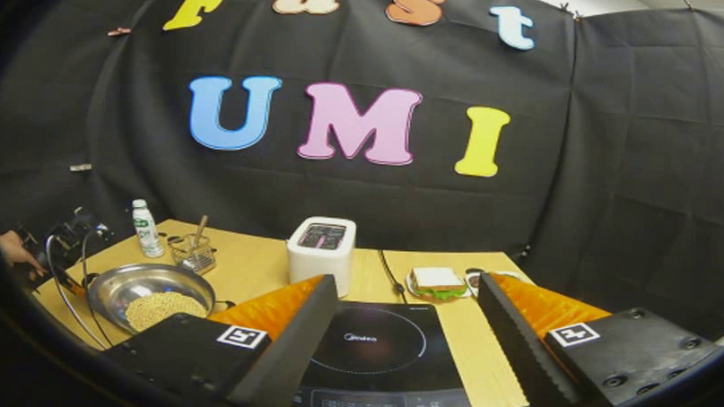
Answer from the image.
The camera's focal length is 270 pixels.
<question>So how far away from us is the surface at (423, 164) in this picture?
A) 83.6 centimetres
B) 134.6 centimetres</question>
<answer>A) 83.6 centimetres</answer>
<question>depth from camera for the surface at (331, 188)
A) 87.2 centimetres
B) 160.0 centimetres</question>
<answer>A) 87.2 centimetres</answer>
<question>How much further from the lens than the surface at (362, 355) is the surface at (301, 202)?
A) 54.6 centimetres
B) 98.9 centimetres
C) 30.1 centimetres
D) 179.1 centimetres</question>
<answer>A) 54.6 centimetres</answer>
<question>how far away is the surface at (301, 202) from the surface at (424, 75)
A) 30.0 centimetres
B) 60.7 centimetres
C) 122.8 centimetres</question>
<answer>B) 60.7 centimetres</answer>
<question>Give me the depth of the surface at (424, 75).
A) 45.6 centimetres
B) 74.0 centimetres
C) 120.0 centimetres
D) 194.8 centimetres</question>
<answer>B) 74.0 centimetres</answer>
<question>Determine the distance from the surface at (320, 261) to the surface at (331, 188).
A) 26.7 centimetres
B) 42.1 centimetres</question>
<answer>B) 42.1 centimetres</answer>
<question>Give the depth of the surface at (320, 261) relative to the camera.
A) 175.8 centimetres
B) 92.7 centimetres
C) 48.9 centimetres</question>
<answer>C) 48.9 centimetres</answer>
